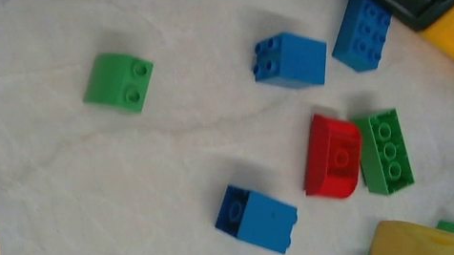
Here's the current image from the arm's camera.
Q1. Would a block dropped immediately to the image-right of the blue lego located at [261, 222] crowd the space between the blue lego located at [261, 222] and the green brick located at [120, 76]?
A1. No.

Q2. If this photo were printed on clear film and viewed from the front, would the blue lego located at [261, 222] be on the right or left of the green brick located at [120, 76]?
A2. Right.

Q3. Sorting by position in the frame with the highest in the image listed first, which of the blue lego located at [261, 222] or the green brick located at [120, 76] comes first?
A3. The green brick.

